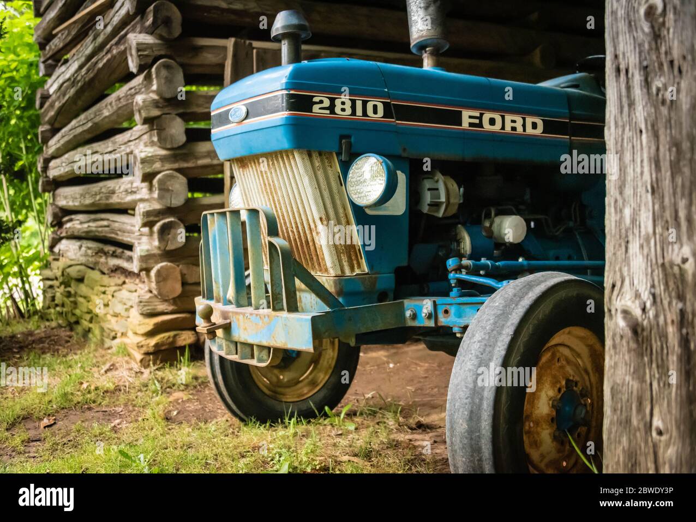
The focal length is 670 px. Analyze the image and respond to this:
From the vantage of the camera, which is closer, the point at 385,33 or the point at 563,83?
the point at 563,83

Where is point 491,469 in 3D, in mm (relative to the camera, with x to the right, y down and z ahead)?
(534, 777, 2496)

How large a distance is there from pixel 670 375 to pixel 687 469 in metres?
0.30

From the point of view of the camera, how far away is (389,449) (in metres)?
3.59

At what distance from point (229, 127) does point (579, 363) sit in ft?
6.57

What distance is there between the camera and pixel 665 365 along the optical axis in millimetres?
2122

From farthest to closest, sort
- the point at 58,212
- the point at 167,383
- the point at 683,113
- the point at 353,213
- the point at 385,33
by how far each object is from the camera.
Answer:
the point at 58,212
the point at 385,33
the point at 167,383
the point at 353,213
the point at 683,113

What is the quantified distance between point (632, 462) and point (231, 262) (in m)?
1.87

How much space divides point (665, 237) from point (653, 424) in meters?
0.60

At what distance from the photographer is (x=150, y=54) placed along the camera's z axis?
517cm

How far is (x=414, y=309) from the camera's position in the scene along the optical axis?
3.12m

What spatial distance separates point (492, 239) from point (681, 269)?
148 cm

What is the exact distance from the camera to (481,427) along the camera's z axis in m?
2.51

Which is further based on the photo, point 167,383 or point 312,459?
point 167,383

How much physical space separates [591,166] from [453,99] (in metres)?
1.11

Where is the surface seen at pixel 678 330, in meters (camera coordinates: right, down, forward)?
(1.03, 0.22, 2.10)

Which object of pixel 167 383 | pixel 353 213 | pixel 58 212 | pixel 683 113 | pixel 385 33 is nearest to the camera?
pixel 683 113

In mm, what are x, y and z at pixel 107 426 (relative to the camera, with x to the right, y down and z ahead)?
(-1485, 1021, 4140)

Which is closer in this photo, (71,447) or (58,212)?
(71,447)

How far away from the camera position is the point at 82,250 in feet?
24.2

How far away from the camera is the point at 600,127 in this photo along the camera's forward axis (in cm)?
404

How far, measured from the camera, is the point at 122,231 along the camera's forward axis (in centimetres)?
612

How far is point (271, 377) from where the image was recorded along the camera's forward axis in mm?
4030
